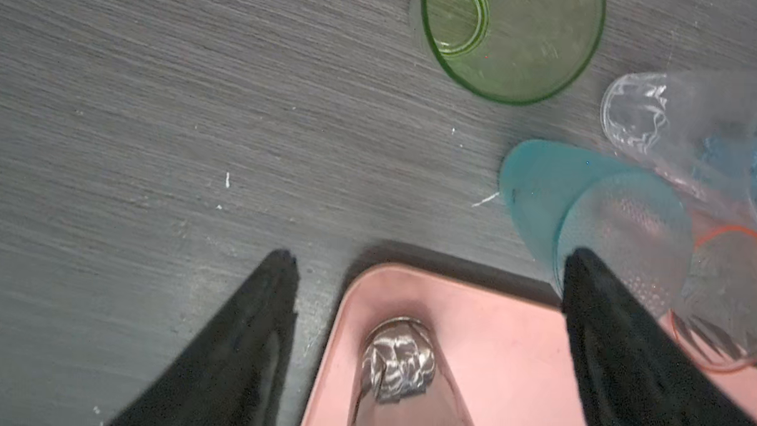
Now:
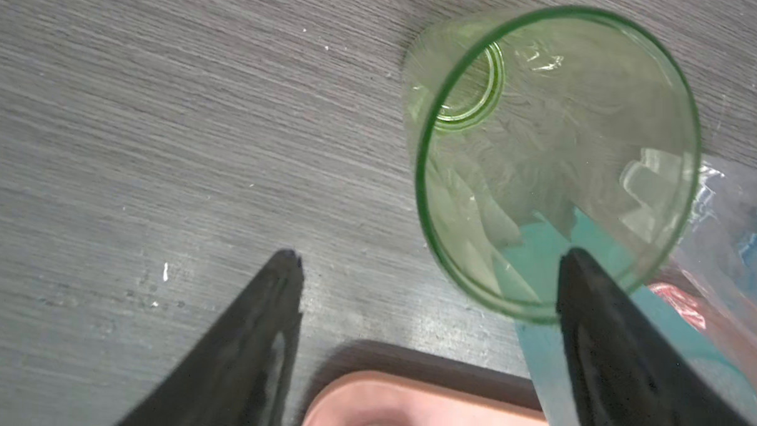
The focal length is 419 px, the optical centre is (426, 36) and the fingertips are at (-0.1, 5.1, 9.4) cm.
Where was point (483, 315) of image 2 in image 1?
[489, 220]
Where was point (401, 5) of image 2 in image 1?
out of view
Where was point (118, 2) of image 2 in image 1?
out of view
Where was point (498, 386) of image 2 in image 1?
[505, 282]
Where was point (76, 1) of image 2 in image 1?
out of view
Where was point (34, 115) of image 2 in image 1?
[130, 53]
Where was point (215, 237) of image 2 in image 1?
[266, 151]
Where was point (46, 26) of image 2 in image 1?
out of view
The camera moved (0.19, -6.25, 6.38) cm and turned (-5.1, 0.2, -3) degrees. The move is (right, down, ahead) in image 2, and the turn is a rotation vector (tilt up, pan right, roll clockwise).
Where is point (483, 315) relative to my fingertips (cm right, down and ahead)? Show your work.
Match in image 1: (489, 220)
Lens distortion: small
Without the rotation = (489, 220) rotated by (5.1, -0.2, 3) degrees = (477, 180)
Disparity in y = 180 - 315 = -135 px
Pixels from centre = 180 - 36 = 144 px
Depth = (focal length · move down - pixels from centre · move ahead) / disparity = (419 · (-6.25) - 144 · 6.38) / (-135) = (-2618.75 - 918.72) / (-135) = -3537.47 / (-135) = 26.2 cm
Right of the camera ≈ 3.5 cm
Down from the camera ≈ 16.3 cm
Offset = (right, down, depth) - fingertips = (3.5, 16.3, 26.2) - (-0.1, 5.1, 9.4) = (3.6, 11.2, 16.8) cm
Would the fingertips close on that exact spot? no
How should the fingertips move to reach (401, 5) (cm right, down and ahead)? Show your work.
Match in image 1: out of view, so can't triangulate
Depth by eye ≈ 24.3 cm
Right of the camera = (x - centre x) · depth / focal length = (401 - 426) · 24.3 / 419 = -1.4 cm
Down from the camera = (y - centre y) · depth / focal length = (5 - 36) · 24.3 / 419 = -1.8 cm
Offset = (right, down, depth) - fingertips = (-1.4, -1.8, 24.3) - (-0.1, 5.1, 9.4) = (-1.3, -6.9, 14.9) cm
Would the fingertips close on that exact spot? no
